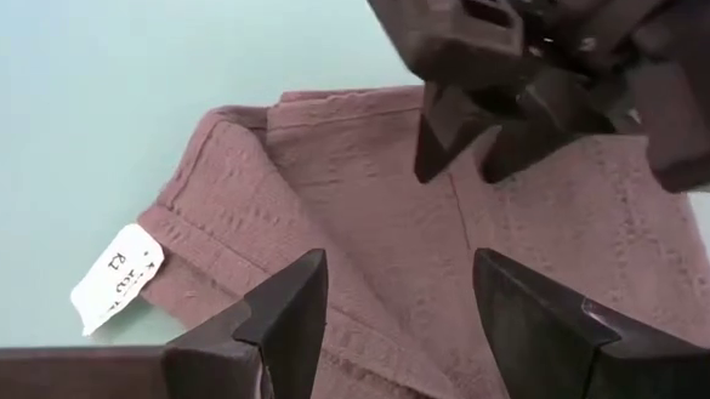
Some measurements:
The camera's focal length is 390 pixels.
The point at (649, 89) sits 4.7 in from the camera.
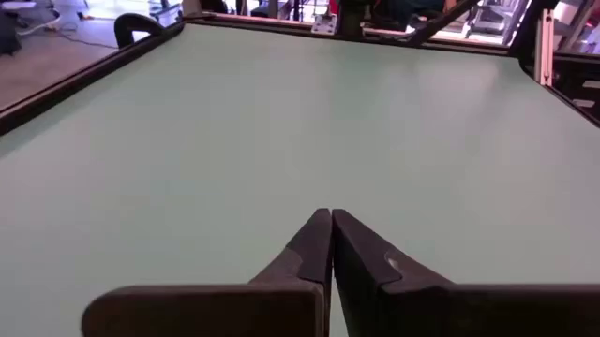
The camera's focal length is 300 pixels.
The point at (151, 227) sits 9.9 in from the camera.
